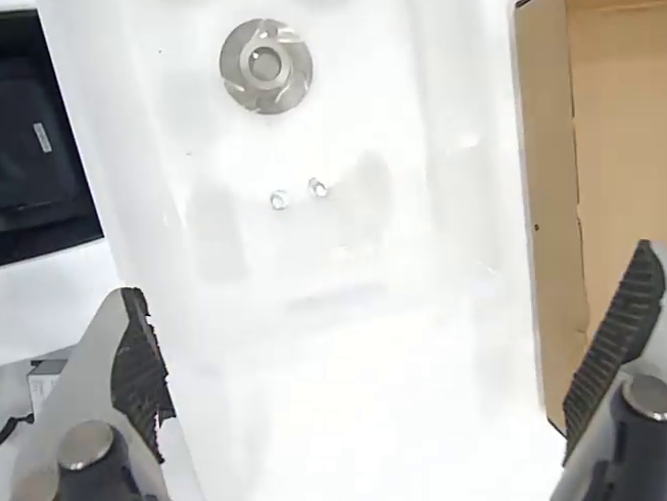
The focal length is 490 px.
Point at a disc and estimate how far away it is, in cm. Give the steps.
Location: (266, 65)
Opposite edges: (266, 18), (266, 115)
Size in the image = 115 − 18 = 97 px
Real size ≈ 5.7 cm
Depth = focal length × real size / size in the image = 490 × 5.7 / 97 = 28.8 cm
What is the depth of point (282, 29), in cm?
29.7
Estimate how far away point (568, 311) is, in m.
0.338
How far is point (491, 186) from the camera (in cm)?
35.7
